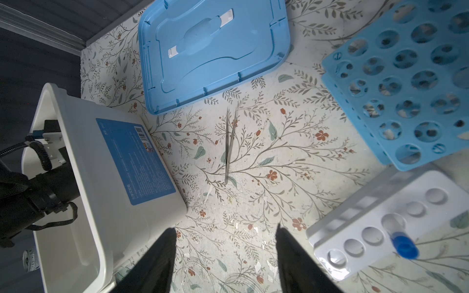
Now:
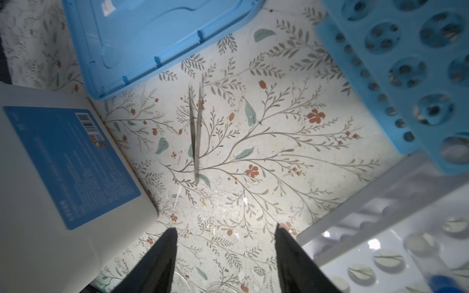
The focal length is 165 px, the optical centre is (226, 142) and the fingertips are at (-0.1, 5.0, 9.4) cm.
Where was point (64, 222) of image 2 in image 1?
[129, 199]
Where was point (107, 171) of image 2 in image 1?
[154, 169]
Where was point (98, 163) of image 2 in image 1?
[148, 163]
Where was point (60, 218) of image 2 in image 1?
[127, 195]
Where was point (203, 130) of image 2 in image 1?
[235, 141]
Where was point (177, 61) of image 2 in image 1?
[220, 91]
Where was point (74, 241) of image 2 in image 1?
[135, 214]
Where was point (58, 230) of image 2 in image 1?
[126, 204]
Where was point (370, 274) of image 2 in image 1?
[360, 251]
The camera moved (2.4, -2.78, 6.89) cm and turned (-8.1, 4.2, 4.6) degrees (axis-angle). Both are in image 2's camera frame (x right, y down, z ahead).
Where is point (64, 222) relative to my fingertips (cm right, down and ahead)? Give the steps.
Match in image 1: (129, 199)
Lens distortion: small
Without the rotation = (129, 199) rotated by (8.1, -4.2, -4.6) degrees = (121, 184)
Parallax in x = 121 - 64 = 57 px
Pixels from centre = 121 - 226 = -105 px
Depth = (focal length × move right - pixels from centre × move ahead) / parallax = (165 × 2.4 - (-105) × 6.89) / 57 = (396 - (-723.45)) / 57 = 1119.45 / 57 = 19.6 cm
Right of the camera ≈ -19.2 cm
Down from the camera ≈ 8.9 cm
From the fingertips = (right, down, depth) - fingertips = (-19.2, 8.9, 19.6) - (-0.1, 5.0, 9.4) = (-19.1, 3.9, 10.2) cm
If I closed now, would that point be between the fingertips? no
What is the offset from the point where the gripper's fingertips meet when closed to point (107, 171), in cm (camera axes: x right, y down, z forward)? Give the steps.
Match in image 1: (154, 169)
Lens distortion: small
Without the rotation = (154, 169) rotated by (8.1, -4.2, -4.6) degrees = (142, 152)
Parallax in x = 142 - 107 = 35 px
Pixels from centre = 142 - 226 = -84 px
Depth = (focal length × move right - pixels from centre × move ahead) / parallax = (165 × 2.4 - (-84) × 6.89) / 35 = (396 - (-578.76)) / 35 = 974.76 / 35 = 27.9 cm
Right of the camera ≈ -20.0 cm
Down from the camera ≈ 4.5 cm
From the fingertips = (right, down, depth) - fingertips = (-20.0, 4.5, 27.9) - (-0.1, 5.0, 9.4) = (-19.9, -0.5, 18.5) cm
If I closed now, would that point be between the fingertips? no
